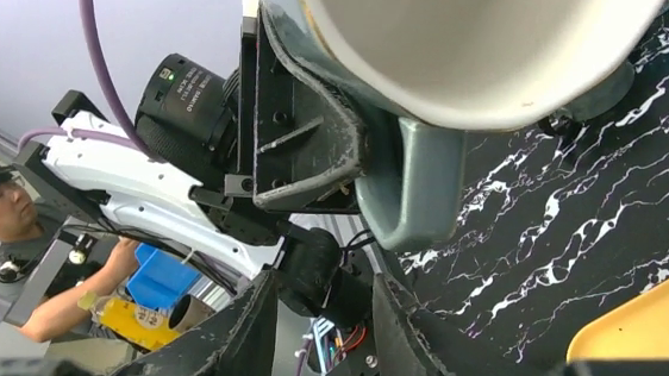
depth to the yellow tray at (662,324) ... 0.340 metres
